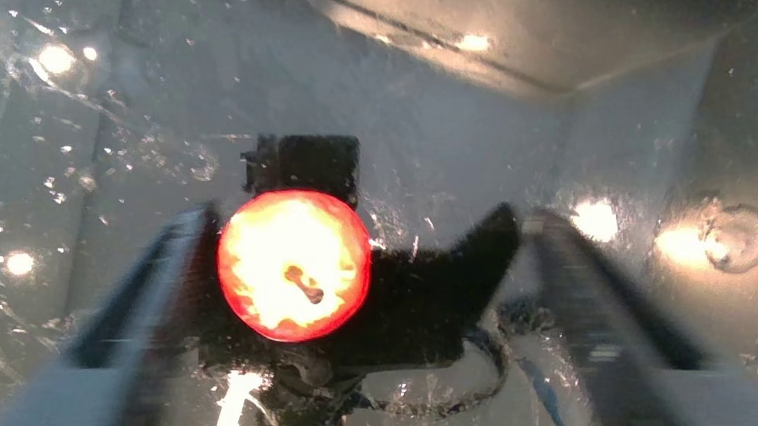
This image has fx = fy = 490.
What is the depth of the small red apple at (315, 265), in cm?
10.7
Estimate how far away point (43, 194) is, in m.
0.12
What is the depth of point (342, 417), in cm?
13.6
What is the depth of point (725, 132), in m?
0.13
